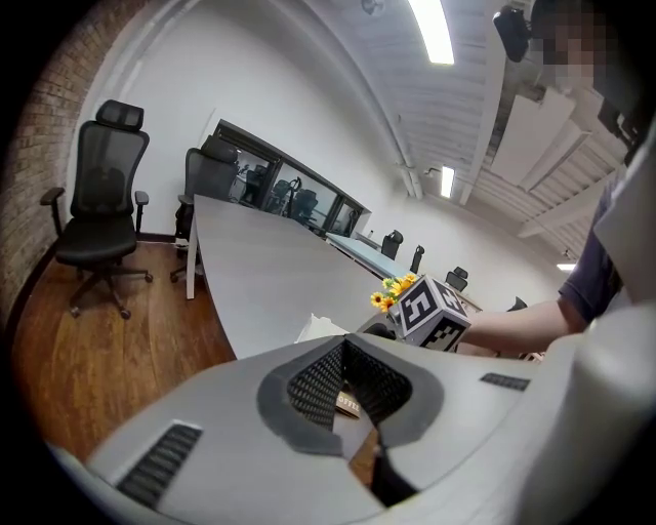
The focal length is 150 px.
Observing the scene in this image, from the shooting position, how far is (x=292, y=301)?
354 millimetres

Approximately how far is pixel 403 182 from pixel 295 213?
329.0 cm

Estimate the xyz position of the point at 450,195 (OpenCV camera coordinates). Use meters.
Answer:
(2.210, -1.225, 2.655)

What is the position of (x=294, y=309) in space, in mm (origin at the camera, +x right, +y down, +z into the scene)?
(-109, 124, 335)

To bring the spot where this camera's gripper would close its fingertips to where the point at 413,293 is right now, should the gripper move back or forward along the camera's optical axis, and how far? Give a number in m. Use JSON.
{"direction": "forward", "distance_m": 0.086}

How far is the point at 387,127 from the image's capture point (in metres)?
1.82

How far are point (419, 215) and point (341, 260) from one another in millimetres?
3870

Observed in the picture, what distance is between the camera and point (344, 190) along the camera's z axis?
108.38 inches

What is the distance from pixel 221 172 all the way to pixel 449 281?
13.481ft

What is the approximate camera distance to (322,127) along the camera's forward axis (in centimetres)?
174.6

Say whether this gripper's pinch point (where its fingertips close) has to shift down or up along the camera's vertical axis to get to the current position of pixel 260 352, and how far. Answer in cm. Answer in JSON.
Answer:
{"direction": "down", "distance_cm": 9.9}

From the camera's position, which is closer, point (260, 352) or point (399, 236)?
point (260, 352)

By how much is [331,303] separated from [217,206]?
2.612 feet

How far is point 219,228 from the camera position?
19.26 inches

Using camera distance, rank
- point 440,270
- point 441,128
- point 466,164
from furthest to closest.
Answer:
1. point 440,270
2. point 466,164
3. point 441,128

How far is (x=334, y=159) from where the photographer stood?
2.21 m

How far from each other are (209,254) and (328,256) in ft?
1.84

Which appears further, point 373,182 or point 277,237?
point 373,182

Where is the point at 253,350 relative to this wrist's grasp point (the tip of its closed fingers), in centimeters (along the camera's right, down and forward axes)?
(-14.6, 9.5, 8.9)

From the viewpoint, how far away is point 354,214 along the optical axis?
156.93 inches

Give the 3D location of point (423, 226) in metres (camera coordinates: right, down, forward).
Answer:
(2.196, -0.785, 3.837)

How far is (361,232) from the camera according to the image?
402.9 centimetres

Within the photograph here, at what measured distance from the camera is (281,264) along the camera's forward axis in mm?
498

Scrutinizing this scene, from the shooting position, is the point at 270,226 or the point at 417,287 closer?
the point at 417,287

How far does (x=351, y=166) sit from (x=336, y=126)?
764mm

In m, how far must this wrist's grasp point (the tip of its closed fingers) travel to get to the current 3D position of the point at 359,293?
0.48

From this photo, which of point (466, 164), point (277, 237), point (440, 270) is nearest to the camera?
point (277, 237)
